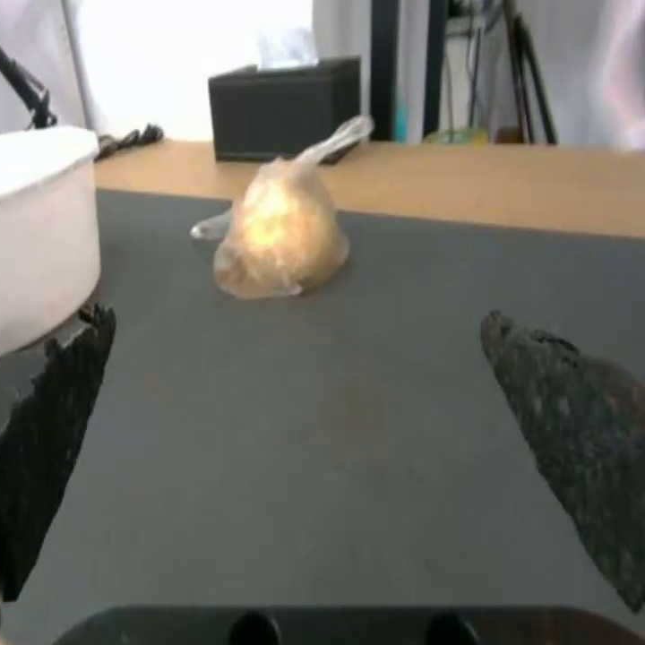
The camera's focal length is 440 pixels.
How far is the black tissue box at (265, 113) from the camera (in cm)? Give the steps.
Physical span ~ 22.7 cm
Edges: (211, 119), (360, 103)
Span in pixels = sqrt((360 - 211)**2 + (119 - 103)**2) = 150 px
Depth = focal length * physical span / span in pixels = 440 * 22.7 / 150 = 66.6 cm
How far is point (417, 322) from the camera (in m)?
0.313
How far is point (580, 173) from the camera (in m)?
0.482
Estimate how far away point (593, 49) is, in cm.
222.8
